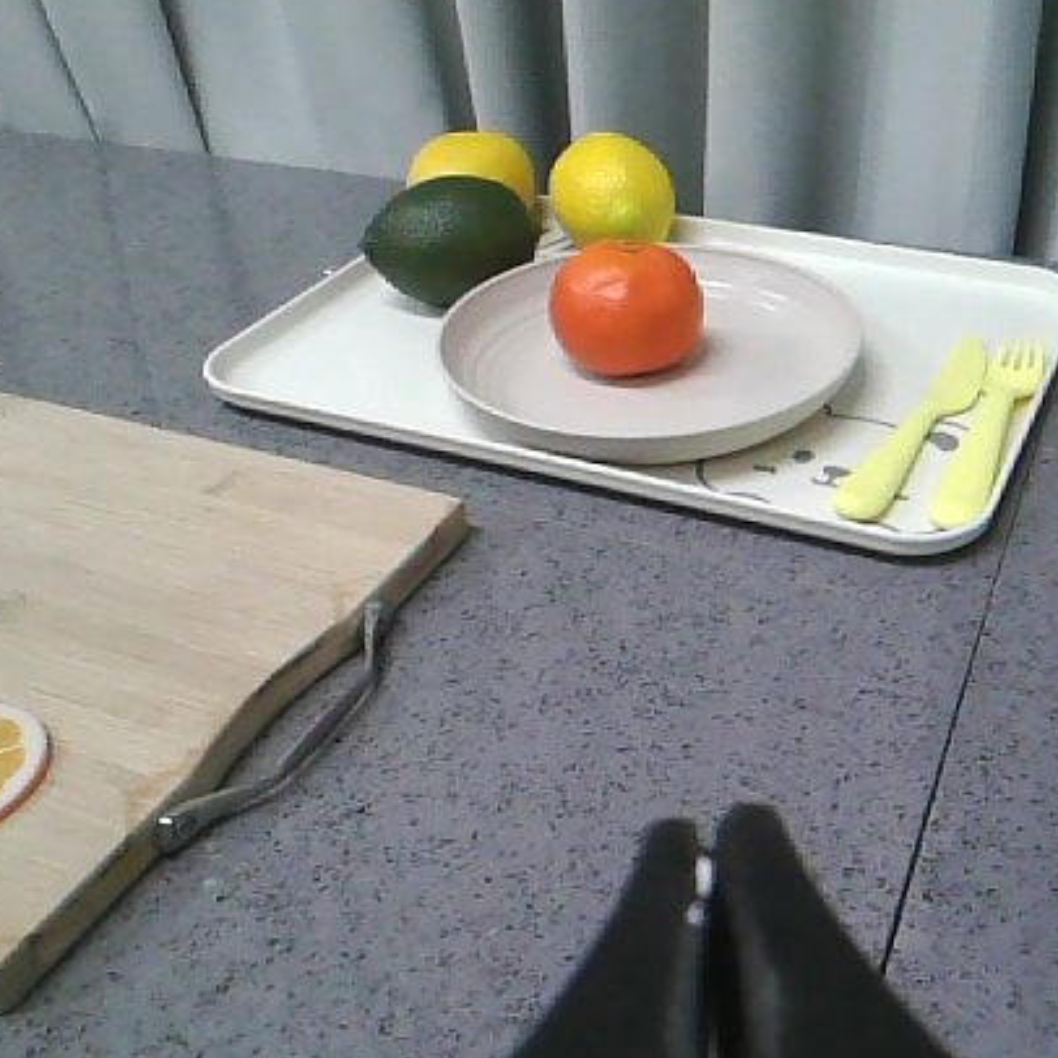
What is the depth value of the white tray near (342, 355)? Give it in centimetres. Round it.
It's roughly 64 cm from the lens.
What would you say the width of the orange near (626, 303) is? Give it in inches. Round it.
Best guess: 3 in.
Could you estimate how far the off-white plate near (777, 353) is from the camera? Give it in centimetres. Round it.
62 cm, roughly.
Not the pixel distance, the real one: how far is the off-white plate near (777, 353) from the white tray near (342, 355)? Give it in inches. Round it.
~8 in
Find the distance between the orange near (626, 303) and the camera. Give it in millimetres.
572 mm.
